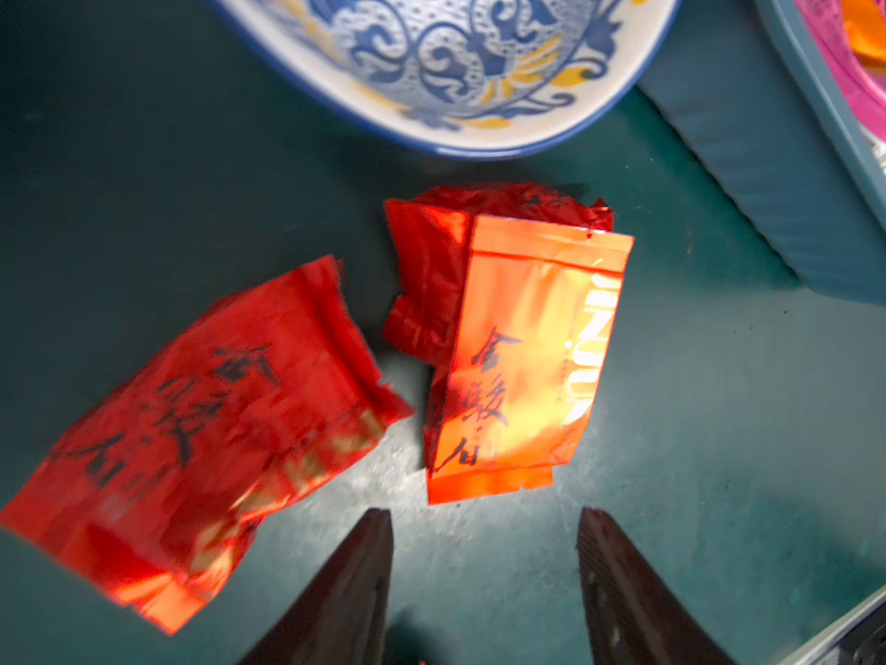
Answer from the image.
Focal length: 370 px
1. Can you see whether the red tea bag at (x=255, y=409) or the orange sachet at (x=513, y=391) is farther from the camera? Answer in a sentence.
When the red tea bag at (x=255, y=409) and the orange sachet at (x=513, y=391) are compared by camera distance, the farther is the orange sachet.
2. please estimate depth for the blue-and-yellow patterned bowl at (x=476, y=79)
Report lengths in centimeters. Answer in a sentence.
The distance between the lens and the blue-and-yellow patterned bowl at (x=476, y=79) is 11.4 centimeters.
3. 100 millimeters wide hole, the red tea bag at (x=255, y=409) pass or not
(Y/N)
Y
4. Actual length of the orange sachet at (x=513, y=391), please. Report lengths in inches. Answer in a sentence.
Along its longest axis, the orange sachet at (x=513, y=391) measures 3.7 inches.
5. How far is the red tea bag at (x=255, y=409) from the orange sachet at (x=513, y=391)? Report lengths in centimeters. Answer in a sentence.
As the crow flies, the red tea bag at (x=255, y=409) to the orange sachet at (x=513, y=391) is 7.5 centimeters.
